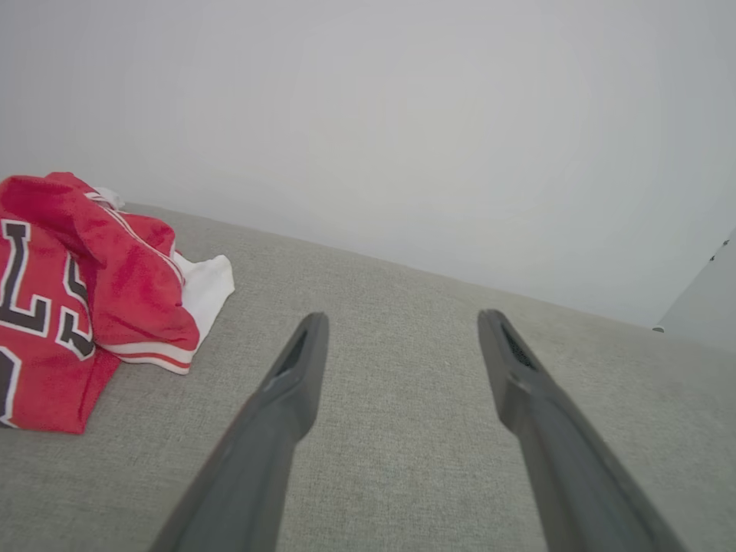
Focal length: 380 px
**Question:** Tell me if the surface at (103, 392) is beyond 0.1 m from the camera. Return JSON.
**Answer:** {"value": true}

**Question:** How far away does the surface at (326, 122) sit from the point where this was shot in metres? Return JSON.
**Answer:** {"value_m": 0.531}

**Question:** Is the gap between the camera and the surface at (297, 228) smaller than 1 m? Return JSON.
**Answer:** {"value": true}

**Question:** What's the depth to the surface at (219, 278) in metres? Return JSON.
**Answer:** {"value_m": 0.347}

